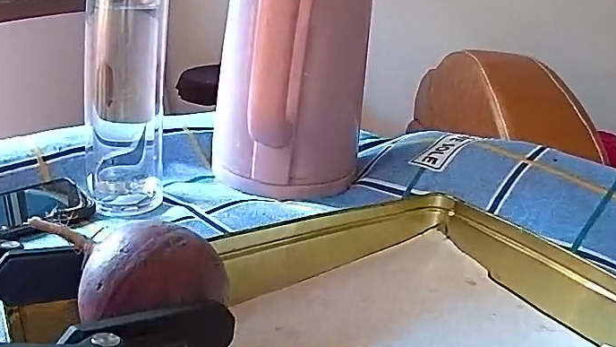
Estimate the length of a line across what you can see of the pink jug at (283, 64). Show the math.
Actual span ≈ 12.5 cm
Edge pixels: (222, 58), (365, 74)
Span in the image = √((365 - 222)² + (74 - 58)²) = 144 px
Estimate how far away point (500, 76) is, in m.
1.376
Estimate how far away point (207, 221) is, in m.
0.401
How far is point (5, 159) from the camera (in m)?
0.414
